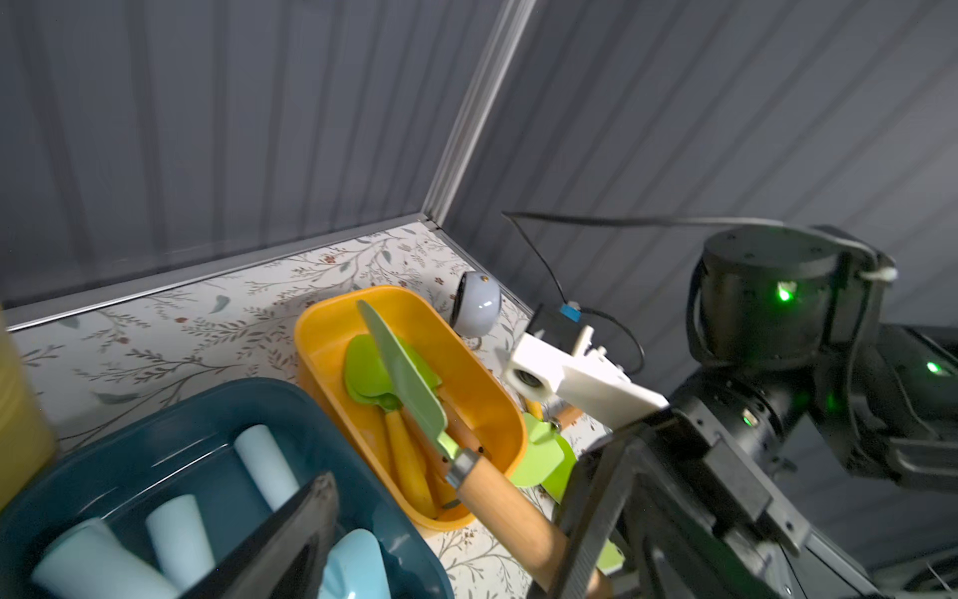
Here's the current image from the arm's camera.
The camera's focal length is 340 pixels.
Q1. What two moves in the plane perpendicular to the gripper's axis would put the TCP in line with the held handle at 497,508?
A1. Right by 0.9 centimetres, down by 6.2 centimetres

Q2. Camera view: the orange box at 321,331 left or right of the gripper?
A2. left

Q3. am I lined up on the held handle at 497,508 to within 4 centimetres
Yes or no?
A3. No

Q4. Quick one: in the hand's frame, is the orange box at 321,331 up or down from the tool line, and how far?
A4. Down by 10.6 centimetres

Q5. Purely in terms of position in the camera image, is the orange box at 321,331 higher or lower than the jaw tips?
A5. Higher

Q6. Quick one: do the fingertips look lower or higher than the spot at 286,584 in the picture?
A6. Higher

